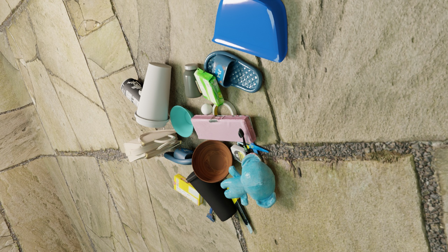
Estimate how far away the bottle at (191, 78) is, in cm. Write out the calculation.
Edges: (189, 63), (193, 98)
Actual size parallel to the image plane ≈ 11.8 cm
Size in the image = √((193 - 189)² + (98 - 63)²) = 35 px
Focal length ≈ 320 px
Distance from the camera = focal length × actual size / size in the image = 320 × 11.8 / 35 = 107.9 cm
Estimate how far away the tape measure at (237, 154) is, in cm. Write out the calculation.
Edges: (230, 147), (245, 156)
Actual size parallel to the image plane ≈ 5.7 cm
Size in the image = √((245 - 230)² + (156 - 147)²) = 17 px
Distance from the camera = focal length × actual size / size in the image = 320 × 5.7 / 17 = 107.3 cm
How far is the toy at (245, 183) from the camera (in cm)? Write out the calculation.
Edges: (220, 183), (275, 183)
Actual size parallel to the image plane ≈ 17.8 cm
Size in the image = 275 - 220 = 55 px
Distance from the camera = focal length × actual size / size in the image = 320 × 17.8 / 55 = 103.6 cm
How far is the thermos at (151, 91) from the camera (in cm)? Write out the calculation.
Edges: (155, 62), (151, 127)
Actual size parallel to the image plane ≈ 24.2 cm
Size in the image = √((155 - 151)² + (127 - 62)²) = 65 px
Distance from the camera = focal length × actual size / size in the image = 320 × 24.2 / 65 = 119.1 cm
